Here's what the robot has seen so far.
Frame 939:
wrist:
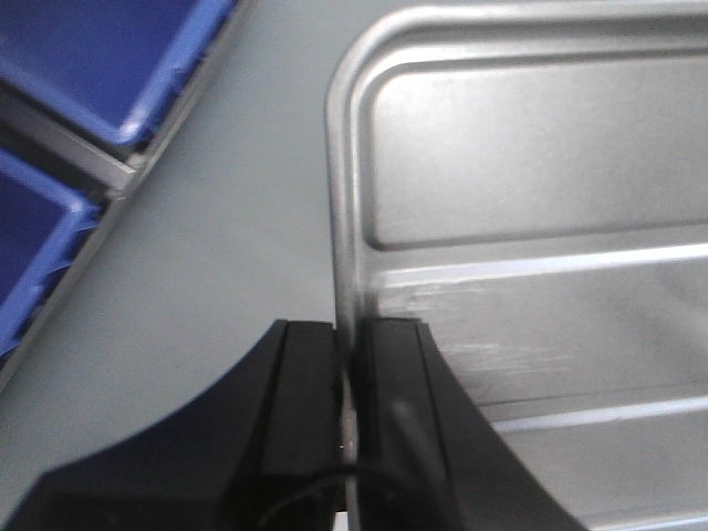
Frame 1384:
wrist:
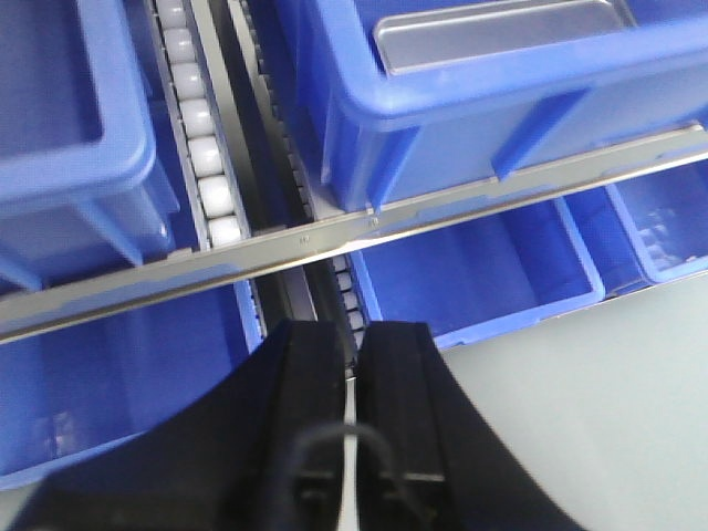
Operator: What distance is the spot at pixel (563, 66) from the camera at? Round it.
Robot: 26 cm
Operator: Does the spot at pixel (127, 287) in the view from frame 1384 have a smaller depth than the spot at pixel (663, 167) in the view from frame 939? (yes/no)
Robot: no
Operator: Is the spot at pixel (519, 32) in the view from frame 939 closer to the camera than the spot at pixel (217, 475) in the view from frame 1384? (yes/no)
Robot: no
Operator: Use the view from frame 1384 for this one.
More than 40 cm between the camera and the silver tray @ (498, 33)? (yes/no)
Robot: yes
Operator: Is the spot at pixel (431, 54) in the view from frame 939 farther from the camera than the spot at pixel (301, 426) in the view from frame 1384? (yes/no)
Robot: yes
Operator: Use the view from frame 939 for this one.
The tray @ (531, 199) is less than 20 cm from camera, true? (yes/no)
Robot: yes
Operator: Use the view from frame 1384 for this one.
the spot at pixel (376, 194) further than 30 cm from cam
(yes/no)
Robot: yes
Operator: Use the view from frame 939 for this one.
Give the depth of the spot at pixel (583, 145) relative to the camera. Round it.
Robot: 12 cm
